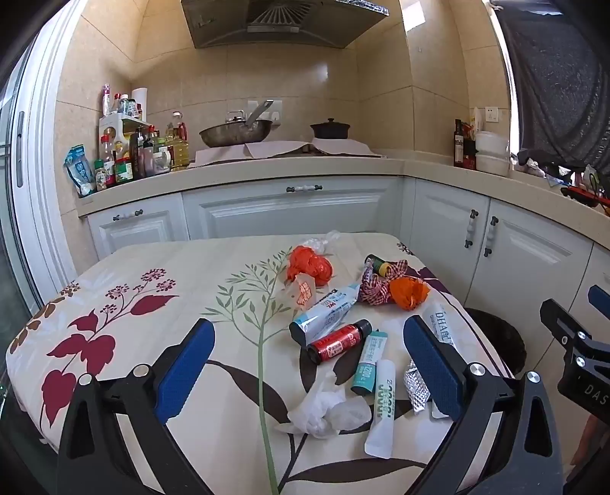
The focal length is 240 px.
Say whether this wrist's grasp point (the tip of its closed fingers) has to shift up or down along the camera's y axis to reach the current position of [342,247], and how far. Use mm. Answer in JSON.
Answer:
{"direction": "up", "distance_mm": 51}

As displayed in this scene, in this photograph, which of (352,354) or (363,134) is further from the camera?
(363,134)

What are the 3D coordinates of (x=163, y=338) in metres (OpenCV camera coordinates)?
(-0.173, 0.099, 0.227)

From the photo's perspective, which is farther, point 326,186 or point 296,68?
point 296,68

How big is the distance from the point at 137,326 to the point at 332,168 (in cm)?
68.4

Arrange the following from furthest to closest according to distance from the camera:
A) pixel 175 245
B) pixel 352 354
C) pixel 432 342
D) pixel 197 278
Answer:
pixel 175 245 → pixel 197 278 → pixel 352 354 → pixel 432 342

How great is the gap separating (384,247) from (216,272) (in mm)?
328

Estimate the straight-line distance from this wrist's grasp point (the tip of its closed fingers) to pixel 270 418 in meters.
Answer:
0.102

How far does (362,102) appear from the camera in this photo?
1.132 m

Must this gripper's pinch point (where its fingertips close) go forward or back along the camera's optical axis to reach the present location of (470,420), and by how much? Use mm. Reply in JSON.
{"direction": "back", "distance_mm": 89}

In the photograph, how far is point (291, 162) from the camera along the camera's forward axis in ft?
2.214

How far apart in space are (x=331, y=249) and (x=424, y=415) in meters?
0.346

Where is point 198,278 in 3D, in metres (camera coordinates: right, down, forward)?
(-0.186, 0.039, 0.360)

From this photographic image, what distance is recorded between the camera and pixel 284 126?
1.116m

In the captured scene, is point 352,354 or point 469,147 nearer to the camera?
point 352,354

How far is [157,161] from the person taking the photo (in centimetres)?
65.7

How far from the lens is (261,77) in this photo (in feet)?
3.159

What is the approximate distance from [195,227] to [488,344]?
768mm

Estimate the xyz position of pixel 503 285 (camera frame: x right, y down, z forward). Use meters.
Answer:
(0.538, 0.082, 0.477)

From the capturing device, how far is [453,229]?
63.9 cm

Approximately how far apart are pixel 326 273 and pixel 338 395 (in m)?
0.186

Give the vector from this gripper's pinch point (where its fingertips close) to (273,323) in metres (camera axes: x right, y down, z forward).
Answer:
(-0.041, 0.045, 0.132)

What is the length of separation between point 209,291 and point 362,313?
0.222 metres

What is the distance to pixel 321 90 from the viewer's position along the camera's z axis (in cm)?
108.0

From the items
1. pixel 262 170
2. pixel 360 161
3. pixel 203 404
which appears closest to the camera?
pixel 203 404

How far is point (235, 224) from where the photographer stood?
71.3cm

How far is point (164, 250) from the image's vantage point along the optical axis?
48.3 centimetres
